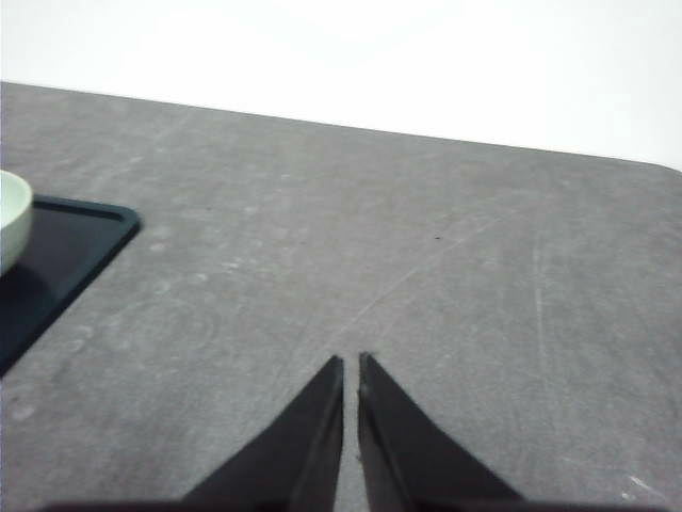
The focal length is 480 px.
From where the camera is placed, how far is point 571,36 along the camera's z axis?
62.9 centimetres

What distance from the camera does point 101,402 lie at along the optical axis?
27.5cm

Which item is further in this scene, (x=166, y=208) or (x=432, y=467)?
(x=166, y=208)

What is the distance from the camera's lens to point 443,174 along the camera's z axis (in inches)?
23.73

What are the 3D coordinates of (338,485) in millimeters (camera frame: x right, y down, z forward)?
(-6, 119, 250)

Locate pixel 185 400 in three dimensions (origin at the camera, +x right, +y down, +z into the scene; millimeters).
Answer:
(-96, 85, 283)

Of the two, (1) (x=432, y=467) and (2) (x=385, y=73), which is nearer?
(1) (x=432, y=467)

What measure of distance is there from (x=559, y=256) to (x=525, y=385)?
0.615ft

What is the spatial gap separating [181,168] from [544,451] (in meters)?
0.45

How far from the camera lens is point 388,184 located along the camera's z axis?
22.06 inches

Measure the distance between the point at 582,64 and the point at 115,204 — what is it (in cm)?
60.0

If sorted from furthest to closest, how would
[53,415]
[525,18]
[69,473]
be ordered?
[525,18]
[53,415]
[69,473]

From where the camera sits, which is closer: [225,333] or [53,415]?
[53,415]

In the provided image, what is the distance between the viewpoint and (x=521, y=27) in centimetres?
62.8

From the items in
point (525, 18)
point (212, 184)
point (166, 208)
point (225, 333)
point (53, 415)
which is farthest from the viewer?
point (525, 18)

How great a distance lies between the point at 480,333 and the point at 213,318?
194mm

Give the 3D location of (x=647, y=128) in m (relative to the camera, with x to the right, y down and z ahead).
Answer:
(0.420, -0.178, 0.684)

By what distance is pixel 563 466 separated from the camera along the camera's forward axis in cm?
27.2

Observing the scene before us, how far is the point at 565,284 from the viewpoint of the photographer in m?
0.43

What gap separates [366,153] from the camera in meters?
0.63

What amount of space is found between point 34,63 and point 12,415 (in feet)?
2.08

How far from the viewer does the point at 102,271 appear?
373 millimetres

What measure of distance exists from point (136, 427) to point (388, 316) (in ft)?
0.60
